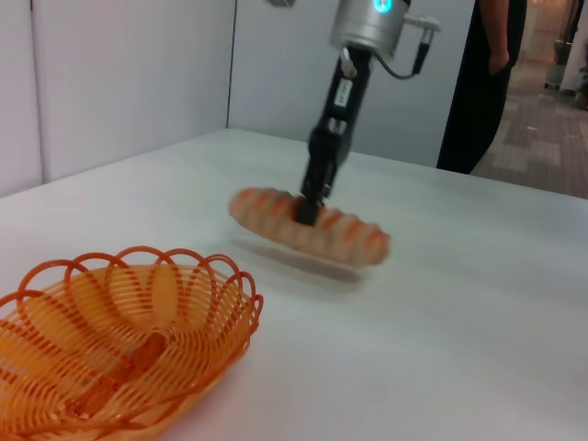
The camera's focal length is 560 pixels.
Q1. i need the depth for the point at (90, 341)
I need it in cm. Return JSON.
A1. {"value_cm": 35.4}

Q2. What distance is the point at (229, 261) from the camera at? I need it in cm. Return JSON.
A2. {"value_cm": 40.1}

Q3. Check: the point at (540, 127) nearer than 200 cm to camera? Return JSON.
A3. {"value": false}

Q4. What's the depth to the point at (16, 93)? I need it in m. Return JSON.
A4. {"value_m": 0.563}

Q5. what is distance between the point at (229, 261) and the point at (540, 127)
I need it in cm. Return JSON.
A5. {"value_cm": 382.4}

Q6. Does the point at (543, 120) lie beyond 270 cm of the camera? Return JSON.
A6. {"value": true}

